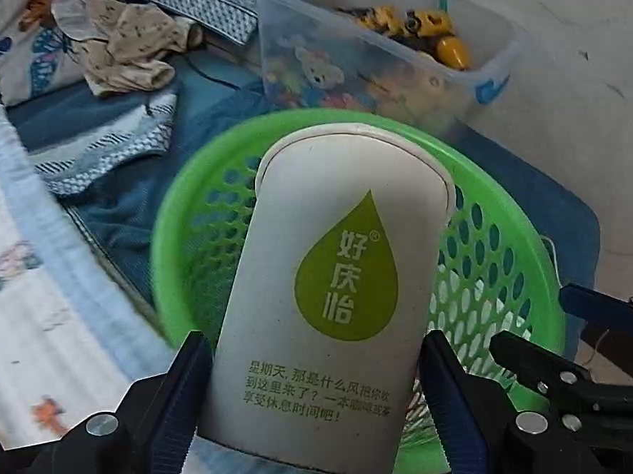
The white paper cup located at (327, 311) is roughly five centimetres across.
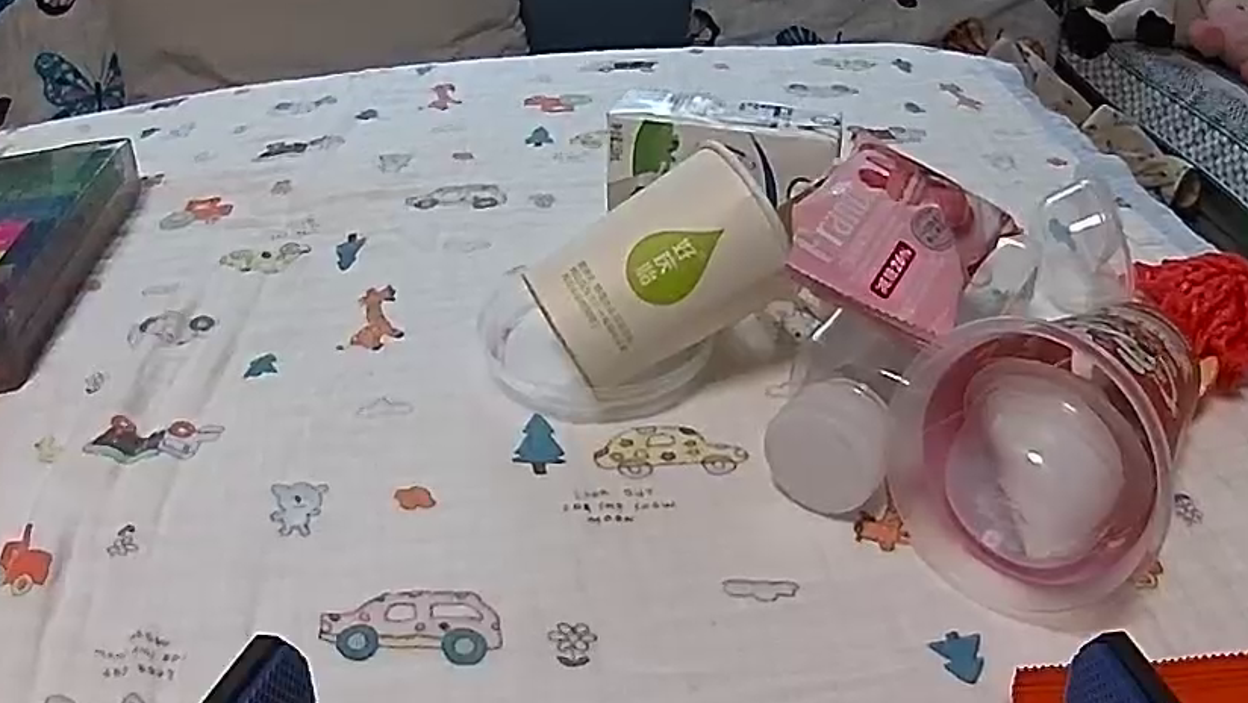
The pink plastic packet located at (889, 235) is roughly six centimetres across.
